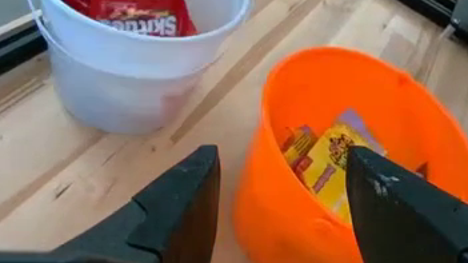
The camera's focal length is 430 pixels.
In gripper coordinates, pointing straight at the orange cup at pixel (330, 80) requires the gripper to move down.
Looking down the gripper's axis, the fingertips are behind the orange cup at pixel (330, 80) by 20.2cm.
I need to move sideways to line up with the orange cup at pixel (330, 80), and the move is 4.8cm to the right.
